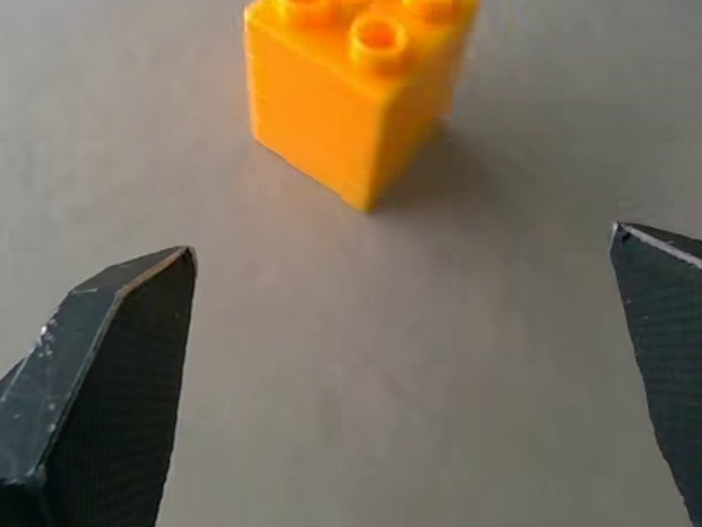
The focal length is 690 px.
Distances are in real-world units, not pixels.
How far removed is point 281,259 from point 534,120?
0.07 meters

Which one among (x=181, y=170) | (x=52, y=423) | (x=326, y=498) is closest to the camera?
(x=52, y=423)

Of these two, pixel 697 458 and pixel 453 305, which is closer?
pixel 697 458

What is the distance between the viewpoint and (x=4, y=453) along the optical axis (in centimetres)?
5.9

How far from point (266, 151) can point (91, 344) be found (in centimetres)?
9.1

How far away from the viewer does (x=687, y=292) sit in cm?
8.2

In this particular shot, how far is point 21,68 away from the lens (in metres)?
0.15

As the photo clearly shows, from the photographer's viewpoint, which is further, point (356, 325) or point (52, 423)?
point (356, 325)

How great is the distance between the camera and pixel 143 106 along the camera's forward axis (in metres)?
0.15

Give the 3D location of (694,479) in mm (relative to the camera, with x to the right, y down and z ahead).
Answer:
(39, 25, 80)

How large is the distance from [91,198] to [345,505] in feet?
0.26

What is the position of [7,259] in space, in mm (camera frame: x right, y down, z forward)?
(-69, -1, 136)

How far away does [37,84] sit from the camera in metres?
0.15

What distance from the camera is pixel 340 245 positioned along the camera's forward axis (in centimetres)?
14.2

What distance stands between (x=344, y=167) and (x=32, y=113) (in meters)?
0.07

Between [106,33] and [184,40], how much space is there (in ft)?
0.06

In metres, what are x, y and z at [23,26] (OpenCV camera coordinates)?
(-0.079, -0.057, 0.161)

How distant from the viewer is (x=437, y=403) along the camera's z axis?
0.417 feet

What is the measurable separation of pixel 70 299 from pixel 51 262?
69mm

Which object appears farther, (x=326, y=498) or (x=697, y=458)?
(x=326, y=498)

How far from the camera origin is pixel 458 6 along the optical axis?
0.13 m

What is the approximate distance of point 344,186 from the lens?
0.14m

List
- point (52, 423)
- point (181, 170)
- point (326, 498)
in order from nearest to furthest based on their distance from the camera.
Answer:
point (52, 423) → point (326, 498) → point (181, 170)
